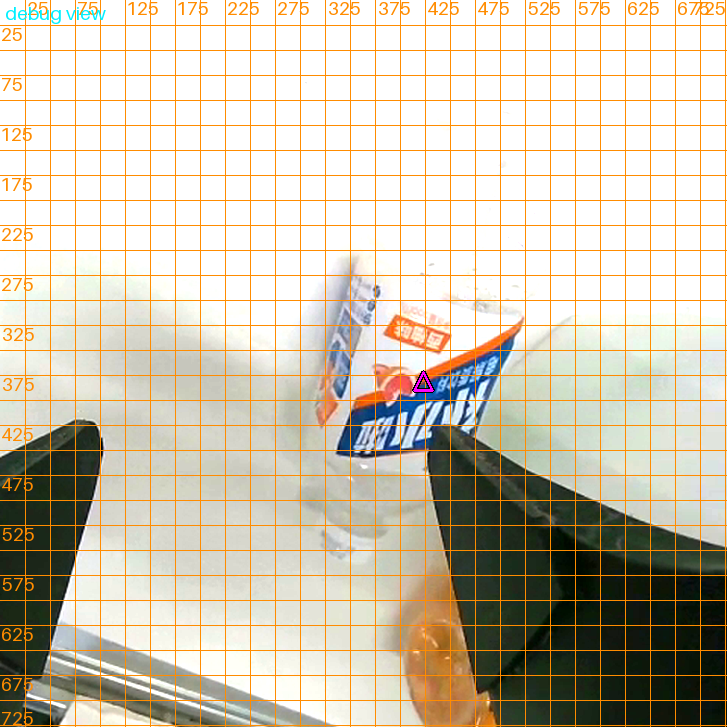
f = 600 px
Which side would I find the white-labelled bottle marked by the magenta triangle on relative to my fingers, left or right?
right
